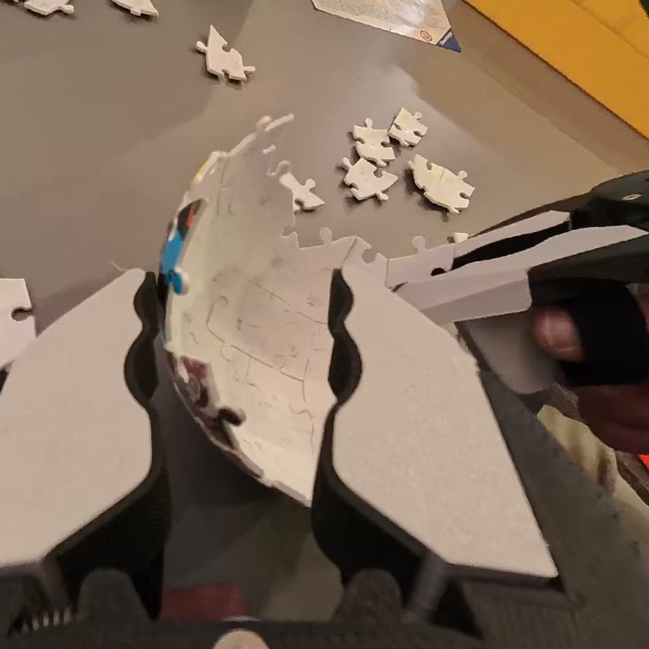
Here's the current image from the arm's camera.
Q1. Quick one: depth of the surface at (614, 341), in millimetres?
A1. 198 mm.

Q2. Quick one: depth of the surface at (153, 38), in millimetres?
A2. 267 mm.

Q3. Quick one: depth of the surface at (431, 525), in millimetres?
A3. 69 mm.

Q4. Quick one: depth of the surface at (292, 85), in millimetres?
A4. 311 mm.

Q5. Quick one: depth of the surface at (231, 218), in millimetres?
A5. 162 mm.

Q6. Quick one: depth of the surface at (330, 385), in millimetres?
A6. 110 mm.

